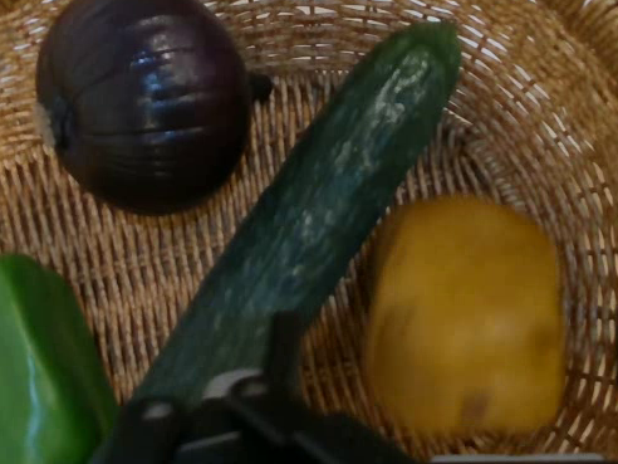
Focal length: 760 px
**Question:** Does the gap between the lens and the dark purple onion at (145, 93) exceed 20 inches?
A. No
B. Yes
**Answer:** A

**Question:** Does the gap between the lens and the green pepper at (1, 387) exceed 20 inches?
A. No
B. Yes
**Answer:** A

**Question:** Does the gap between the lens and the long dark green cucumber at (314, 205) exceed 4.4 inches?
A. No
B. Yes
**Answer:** B

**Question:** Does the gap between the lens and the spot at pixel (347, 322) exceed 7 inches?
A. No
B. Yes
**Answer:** B

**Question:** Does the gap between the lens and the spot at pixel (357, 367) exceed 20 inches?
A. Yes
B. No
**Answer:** B

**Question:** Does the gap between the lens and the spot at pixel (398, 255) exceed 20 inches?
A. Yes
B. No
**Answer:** B

